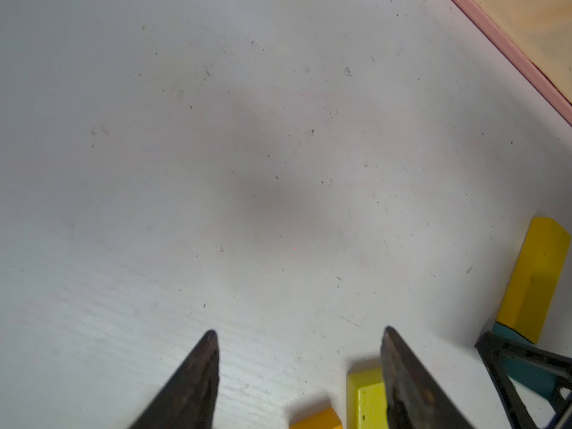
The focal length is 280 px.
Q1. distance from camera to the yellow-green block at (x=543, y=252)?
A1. Looks like 22.0 cm.

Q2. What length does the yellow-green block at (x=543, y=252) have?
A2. Around 8.9 cm, longest side.

